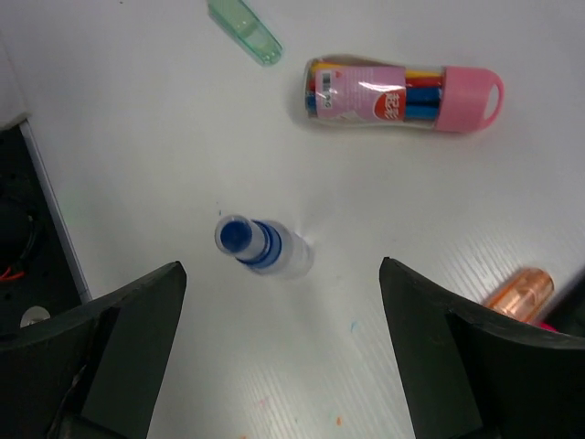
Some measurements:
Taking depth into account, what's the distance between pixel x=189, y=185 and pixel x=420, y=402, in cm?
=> 24.6 cm
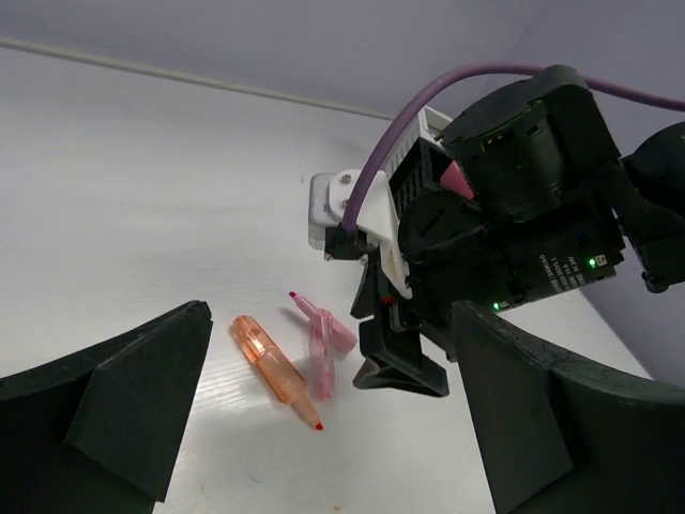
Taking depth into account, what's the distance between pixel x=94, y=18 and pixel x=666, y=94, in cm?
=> 83.9 cm
